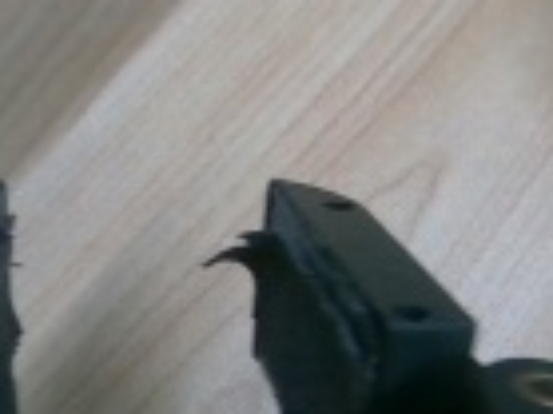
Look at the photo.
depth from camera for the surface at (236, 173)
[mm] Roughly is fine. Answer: about 141mm
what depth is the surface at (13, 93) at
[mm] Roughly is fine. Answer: about 134mm
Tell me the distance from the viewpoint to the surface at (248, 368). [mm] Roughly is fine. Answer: about 131mm
